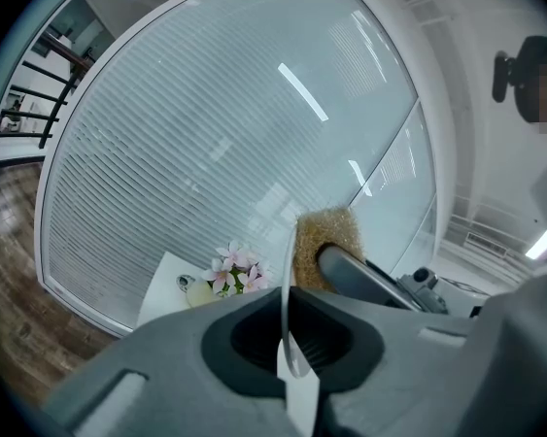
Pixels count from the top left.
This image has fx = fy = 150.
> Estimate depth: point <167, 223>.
Around 0.433 m.
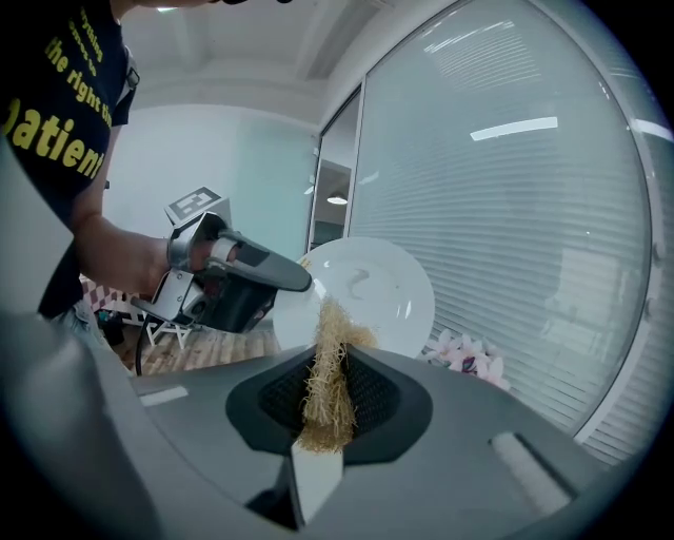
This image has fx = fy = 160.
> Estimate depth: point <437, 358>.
Around 0.205 m.
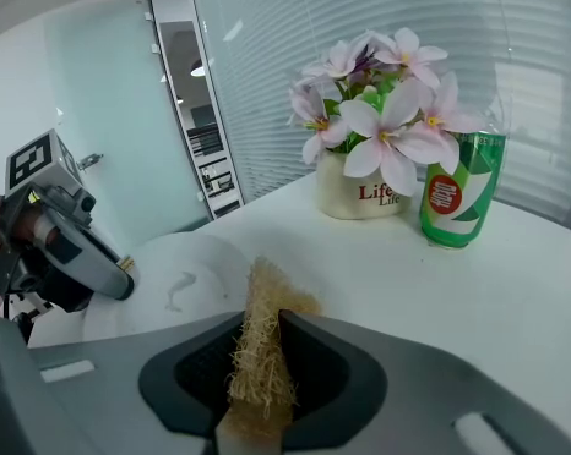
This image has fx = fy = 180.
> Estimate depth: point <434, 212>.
Around 0.146 m.
